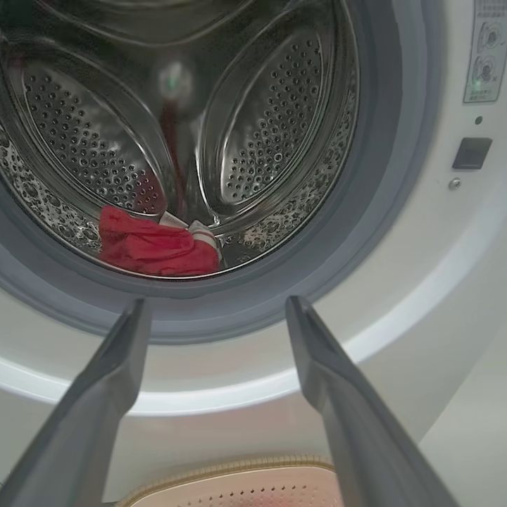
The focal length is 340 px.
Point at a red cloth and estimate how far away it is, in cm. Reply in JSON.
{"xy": [151, 248], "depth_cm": 33.4}
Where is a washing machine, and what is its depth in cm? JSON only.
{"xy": [373, 132], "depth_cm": 22.1}
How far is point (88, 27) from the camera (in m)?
0.43
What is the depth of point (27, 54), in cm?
44.2
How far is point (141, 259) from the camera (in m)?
0.34
